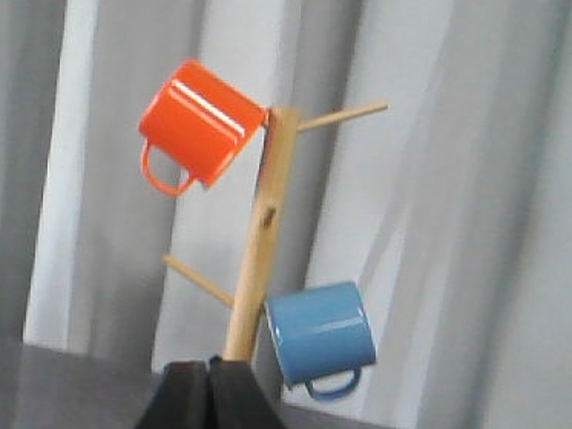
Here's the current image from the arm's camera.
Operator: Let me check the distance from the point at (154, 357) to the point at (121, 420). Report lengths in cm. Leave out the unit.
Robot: 11.8
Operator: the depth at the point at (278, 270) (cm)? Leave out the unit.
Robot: 72.4
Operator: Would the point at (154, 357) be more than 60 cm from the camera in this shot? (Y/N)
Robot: Y
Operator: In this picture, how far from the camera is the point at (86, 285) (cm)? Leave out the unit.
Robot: 73.5
